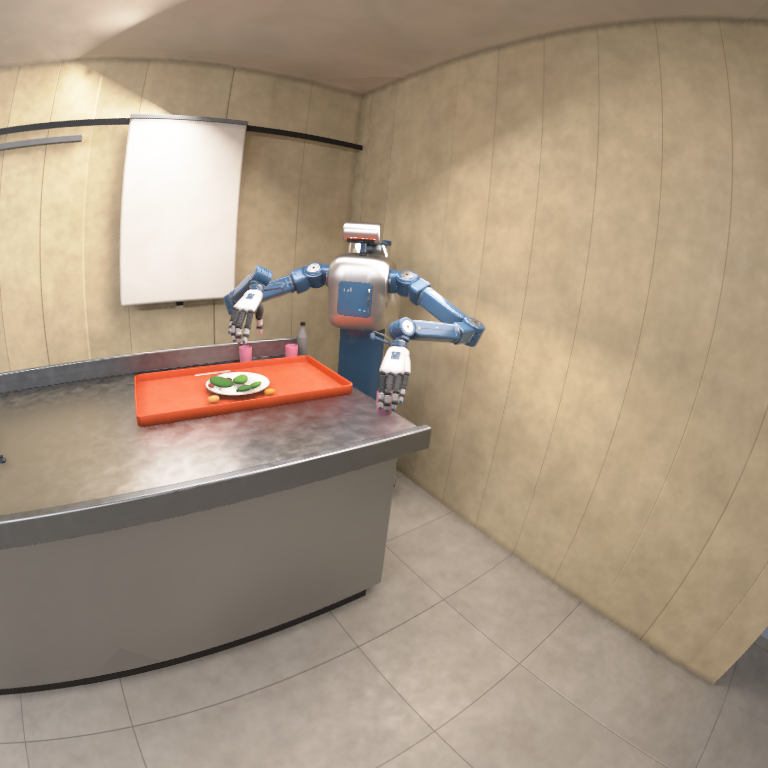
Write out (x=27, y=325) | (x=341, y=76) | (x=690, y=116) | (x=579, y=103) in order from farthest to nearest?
(x=341, y=76) → (x=27, y=325) → (x=579, y=103) → (x=690, y=116)

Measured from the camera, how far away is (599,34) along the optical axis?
1073 mm

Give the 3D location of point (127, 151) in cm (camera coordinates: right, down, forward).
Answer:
(-150.9, -136.8, 166.1)

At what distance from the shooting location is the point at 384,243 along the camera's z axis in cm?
211.5

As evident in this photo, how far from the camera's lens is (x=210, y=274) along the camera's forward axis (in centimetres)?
226.5

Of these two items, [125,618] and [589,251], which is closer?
[125,618]

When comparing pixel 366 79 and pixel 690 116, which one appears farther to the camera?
pixel 366 79

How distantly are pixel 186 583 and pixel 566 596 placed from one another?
1.78m

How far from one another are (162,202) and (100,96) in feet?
2.95

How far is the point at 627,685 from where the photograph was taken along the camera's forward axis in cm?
111.2

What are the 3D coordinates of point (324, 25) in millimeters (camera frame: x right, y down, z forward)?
(-318, -1913, 1444)

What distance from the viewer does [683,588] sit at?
1188mm

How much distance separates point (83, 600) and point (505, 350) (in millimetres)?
2075

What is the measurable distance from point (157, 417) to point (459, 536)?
5.693 feet

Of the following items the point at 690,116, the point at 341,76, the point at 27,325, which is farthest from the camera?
the point at 341,76

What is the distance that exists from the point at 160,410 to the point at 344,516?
2.648 feet

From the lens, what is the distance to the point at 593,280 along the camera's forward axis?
4.795 feet

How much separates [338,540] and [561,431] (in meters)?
1.11

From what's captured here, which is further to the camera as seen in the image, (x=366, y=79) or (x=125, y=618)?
(x=366, y=79)

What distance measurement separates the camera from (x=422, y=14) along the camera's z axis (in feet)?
4.26

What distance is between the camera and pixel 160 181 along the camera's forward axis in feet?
6.09

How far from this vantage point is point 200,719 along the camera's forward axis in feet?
3.07

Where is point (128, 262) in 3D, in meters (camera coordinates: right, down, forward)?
(-1.532, -0.729, 1.917)
